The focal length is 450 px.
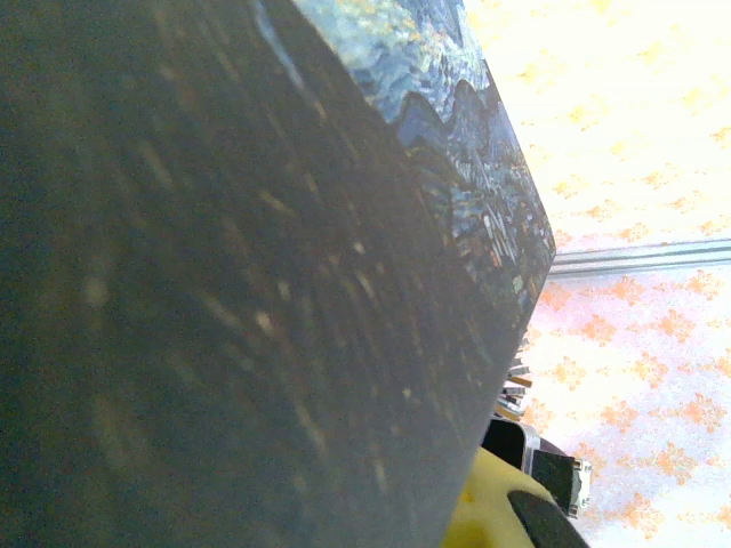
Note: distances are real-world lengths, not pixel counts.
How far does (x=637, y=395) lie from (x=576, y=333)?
0.435 feet

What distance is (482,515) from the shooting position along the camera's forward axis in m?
0.06

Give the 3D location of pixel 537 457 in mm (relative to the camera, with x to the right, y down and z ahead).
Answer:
(75, 77, 188)

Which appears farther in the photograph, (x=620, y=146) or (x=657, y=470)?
(x=657, y=470)

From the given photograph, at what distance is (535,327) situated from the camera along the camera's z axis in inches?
31.83

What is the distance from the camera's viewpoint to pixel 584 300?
2.653ft

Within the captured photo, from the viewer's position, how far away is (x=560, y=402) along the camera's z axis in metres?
0.74

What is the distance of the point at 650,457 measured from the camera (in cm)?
67.8

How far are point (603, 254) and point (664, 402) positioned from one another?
0.26 metres

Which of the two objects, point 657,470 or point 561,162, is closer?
point 561,162

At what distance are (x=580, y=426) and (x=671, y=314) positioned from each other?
25.5 centimetres

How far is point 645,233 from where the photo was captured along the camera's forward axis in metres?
0.77

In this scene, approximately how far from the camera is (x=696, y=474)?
65.6 cm

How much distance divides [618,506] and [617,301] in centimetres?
33.3

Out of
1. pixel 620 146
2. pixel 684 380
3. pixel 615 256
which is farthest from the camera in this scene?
pixel 615 256

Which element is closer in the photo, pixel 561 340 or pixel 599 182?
pixel 599 182

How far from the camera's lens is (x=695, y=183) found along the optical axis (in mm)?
650

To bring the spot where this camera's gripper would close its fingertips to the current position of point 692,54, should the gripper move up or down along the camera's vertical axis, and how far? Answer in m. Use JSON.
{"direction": "up", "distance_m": 0.269}

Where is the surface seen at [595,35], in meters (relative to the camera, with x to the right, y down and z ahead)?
(0.243, -0.246, 0.458)

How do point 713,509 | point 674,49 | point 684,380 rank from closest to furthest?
1. point 674,49
2. point 713,509
3. point 684,380

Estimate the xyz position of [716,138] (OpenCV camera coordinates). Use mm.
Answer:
(460, -176, 574)

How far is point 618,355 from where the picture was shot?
2.477 feet

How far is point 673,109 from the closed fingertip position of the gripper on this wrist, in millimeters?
627

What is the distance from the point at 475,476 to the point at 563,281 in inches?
33.35

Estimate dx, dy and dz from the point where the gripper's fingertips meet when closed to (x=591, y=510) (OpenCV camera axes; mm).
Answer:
(343, 317, 570)

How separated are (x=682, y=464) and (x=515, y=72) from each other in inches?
24.33
